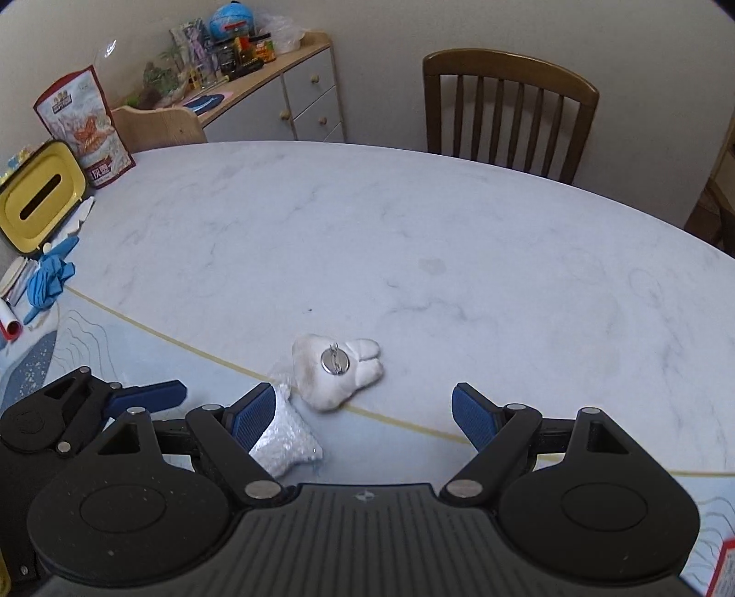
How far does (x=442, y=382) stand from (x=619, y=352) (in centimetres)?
14.9

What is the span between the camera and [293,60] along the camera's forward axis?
680 mm

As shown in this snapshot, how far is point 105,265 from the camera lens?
334mm

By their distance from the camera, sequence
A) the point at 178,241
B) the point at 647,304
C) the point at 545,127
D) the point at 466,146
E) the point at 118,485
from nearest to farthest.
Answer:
the point at 118,485, the point at 647,304, the point at 178,241, the point at 545,127, the point at 466,146

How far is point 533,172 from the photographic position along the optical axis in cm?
84.6

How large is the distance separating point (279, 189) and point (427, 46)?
29.43 inches

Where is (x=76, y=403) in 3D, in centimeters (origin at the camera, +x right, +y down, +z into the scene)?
(-15.4, 5.2, 13.1)

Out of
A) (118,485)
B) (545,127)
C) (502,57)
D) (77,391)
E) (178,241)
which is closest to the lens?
(118,485)

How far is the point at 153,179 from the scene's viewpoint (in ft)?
1.444

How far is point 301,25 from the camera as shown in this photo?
0.765 meters

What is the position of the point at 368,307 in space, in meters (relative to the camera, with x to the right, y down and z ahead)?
(0.003, 0.001, 0.261)

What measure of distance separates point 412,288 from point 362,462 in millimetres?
136

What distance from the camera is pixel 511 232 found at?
0.963 ft

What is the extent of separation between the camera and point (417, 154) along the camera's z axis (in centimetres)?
38.0

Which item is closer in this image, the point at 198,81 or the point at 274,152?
the point at 274,152

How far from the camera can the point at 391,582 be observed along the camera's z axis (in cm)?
3.6

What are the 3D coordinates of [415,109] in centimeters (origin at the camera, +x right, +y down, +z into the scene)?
(15.6, -60.2, 92.1)

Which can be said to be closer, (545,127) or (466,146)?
(545,127)

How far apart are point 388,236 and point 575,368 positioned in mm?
192

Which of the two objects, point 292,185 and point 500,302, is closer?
point 500,302

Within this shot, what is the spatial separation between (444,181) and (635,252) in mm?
220

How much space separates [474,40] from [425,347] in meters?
0.900

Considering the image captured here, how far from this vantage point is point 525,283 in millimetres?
259
